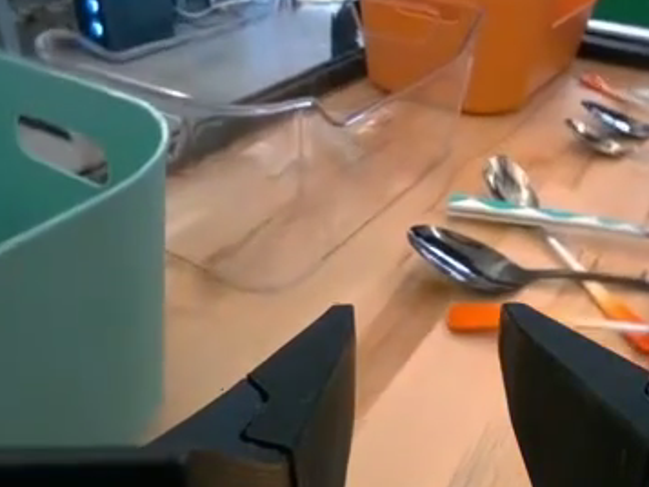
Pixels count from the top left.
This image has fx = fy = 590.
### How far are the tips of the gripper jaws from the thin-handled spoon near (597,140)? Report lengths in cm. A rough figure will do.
Around 39 centimetres, I'd say.

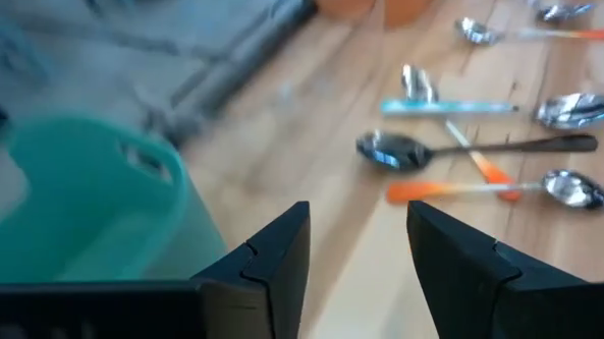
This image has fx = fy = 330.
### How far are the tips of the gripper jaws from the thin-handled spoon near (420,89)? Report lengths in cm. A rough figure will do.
Around 26 centimetres, I'd say.

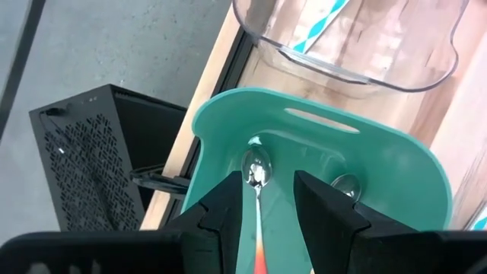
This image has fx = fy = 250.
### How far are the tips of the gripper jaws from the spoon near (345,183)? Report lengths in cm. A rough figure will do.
Around 17 centimetres, I'd say.

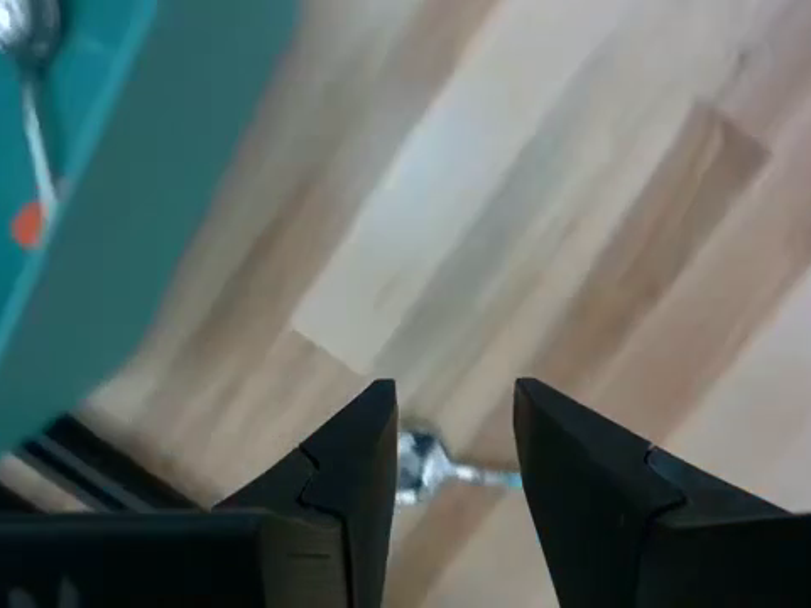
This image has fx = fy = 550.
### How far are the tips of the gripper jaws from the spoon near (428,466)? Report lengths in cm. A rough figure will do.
Around 15 centimetres, I'd say.

